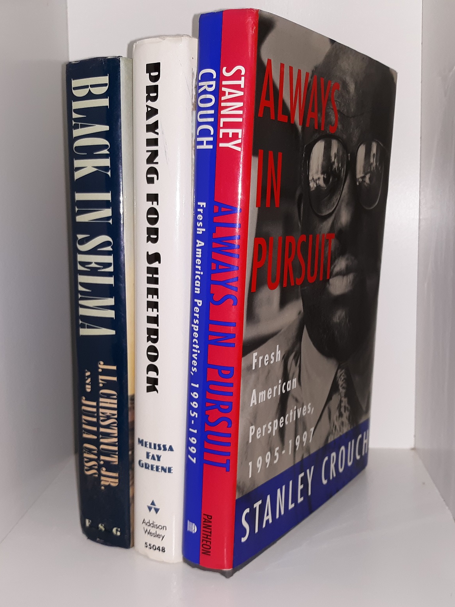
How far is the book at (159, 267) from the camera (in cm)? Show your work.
Opposite edges: (162, 36), (162, 562)
Actual span ~ 28.9 cm
Span in pixels = 562 - 36 = 526 px
Focal length ~ 650 px
Depth = focal length * actual span / span in pixels = 650 * 28.9 / 526 = 35.7 cm
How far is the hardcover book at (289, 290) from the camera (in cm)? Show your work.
Opposite edges: (261, 10), (243, 563)
Actual span ~ 28.9 cm
Span in pixels = sqrt((261 - 243)**2 + (563 - 10)**2) = 553 px
Depth = focal length * actual span / span in pixels = 650 * 28.9 / 553 = 34.0 cm
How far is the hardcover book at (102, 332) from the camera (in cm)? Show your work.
Opposite edges: (99, 58), (99, 543)
Actual span ~ 28.0 cm
Span in pixels = 543 - 58 = 485 px
Depth = focal length * actual span / span in pixels = 650 * 28.0 / 485 = 37.5 cm
